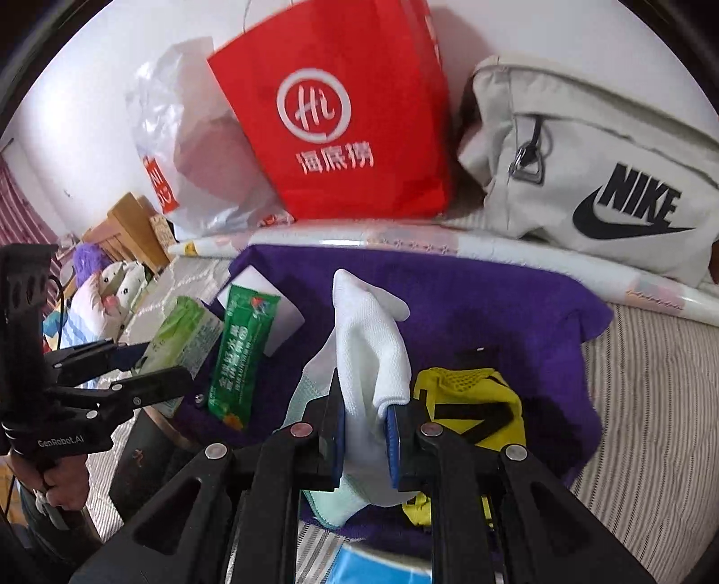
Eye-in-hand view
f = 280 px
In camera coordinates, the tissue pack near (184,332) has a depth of 14.6 centimeters.
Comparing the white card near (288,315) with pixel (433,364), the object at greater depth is the white card near (288,315).
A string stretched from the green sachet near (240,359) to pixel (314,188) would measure 22.0 centimeters.
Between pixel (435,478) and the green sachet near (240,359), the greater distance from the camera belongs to the green sachet near (240,359).
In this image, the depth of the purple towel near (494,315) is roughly 19.8 centimeters.
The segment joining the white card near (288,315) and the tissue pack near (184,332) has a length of 9.7 centimeters.
